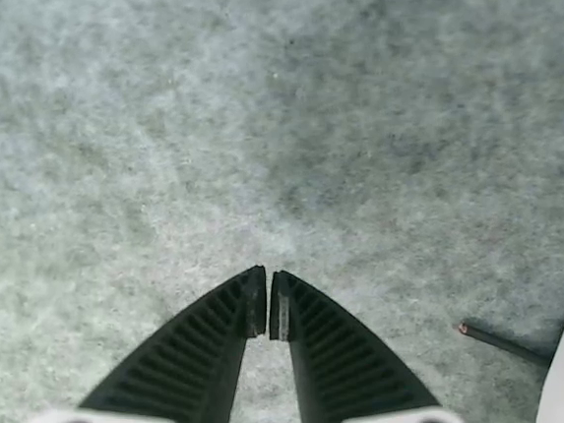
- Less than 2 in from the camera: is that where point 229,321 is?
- Nope
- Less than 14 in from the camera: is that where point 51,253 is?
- Yep
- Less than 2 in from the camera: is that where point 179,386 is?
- Nope
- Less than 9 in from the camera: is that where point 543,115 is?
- Yep
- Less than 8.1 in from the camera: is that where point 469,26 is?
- Yep
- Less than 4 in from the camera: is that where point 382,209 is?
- Nope
